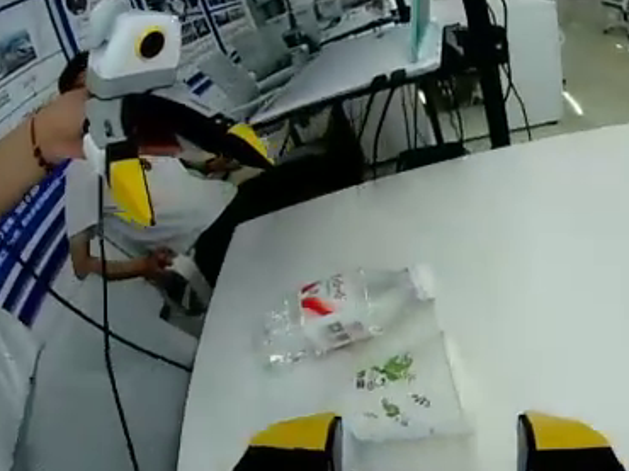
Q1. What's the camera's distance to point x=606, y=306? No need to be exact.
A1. 22 cm

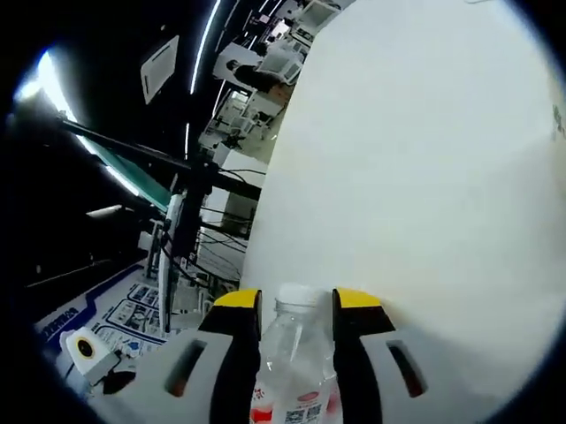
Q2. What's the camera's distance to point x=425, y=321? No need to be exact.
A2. 6 cm

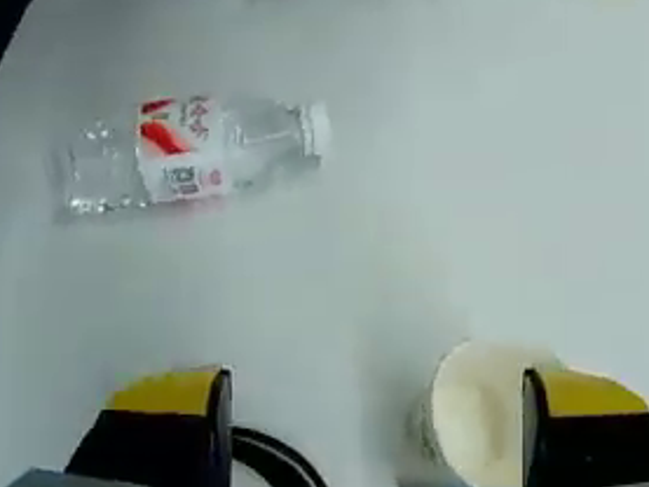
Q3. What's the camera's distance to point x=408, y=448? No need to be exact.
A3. 25 cm

